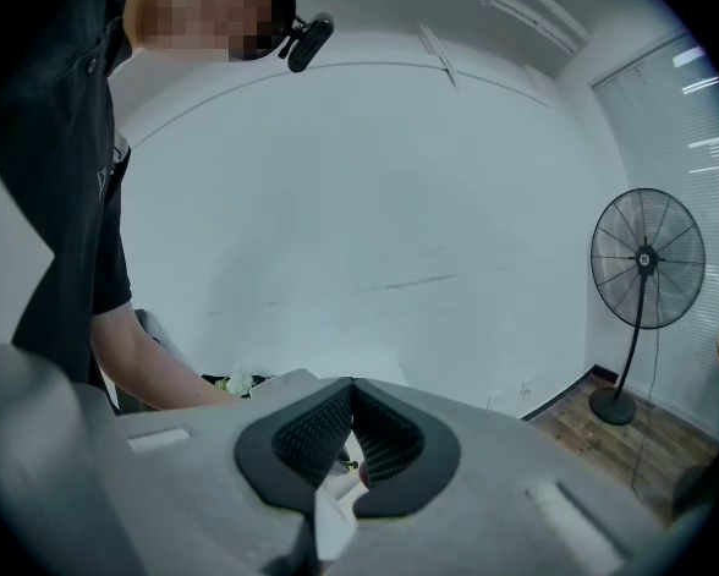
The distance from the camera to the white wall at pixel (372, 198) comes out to 23.6 inches.
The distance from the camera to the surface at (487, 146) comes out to 23.4 inches.
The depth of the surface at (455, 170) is 23.5 inches.
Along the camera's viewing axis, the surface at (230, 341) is 24.3 inches out.
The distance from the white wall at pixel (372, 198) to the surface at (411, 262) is 10.1 inches.
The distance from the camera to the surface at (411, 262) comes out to 23.6 inches.
